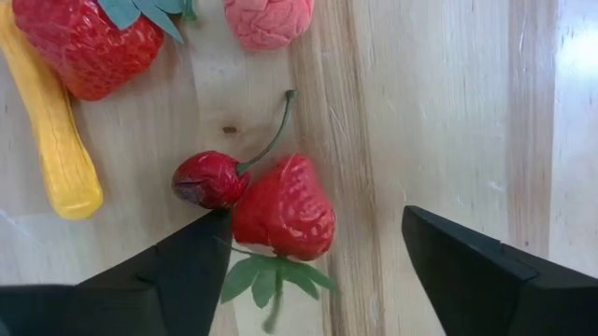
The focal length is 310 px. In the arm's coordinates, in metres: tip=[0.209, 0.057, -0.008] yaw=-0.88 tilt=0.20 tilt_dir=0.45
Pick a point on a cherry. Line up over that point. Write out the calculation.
Cherry: at (209, 179)
Where the gripper would land: (327, 218)
Gap right in the picture ≈ -0.038 m
Gap up in the picture ≈ 0.017 m
Picture right, in the arm's axes = (cos(yaw), sin(yaw)) = (cos(-0.88), sin(-0.88)) = (0.637, -0.771)
Picture up, in the arm's axes = (-sin(yaw), cos(yaw)) = (0.771, 0.637)
Move = gap right * picture right + gap up * picture up = -0.038 * (0.637, -0.771) + 0.017 * (0.771, 0.637) = (-0.011, 0.040) m
Goal = tip + move = (0.209, 0.057) + (-0.011, 0.040) = (0.198, 0.097) m
Length of the move = sqrt((-0.011)^2 + 0.040^2) = 0.041 m
Lined up before moving (within 0.02 m)? 0.041 >= 0.02, so no
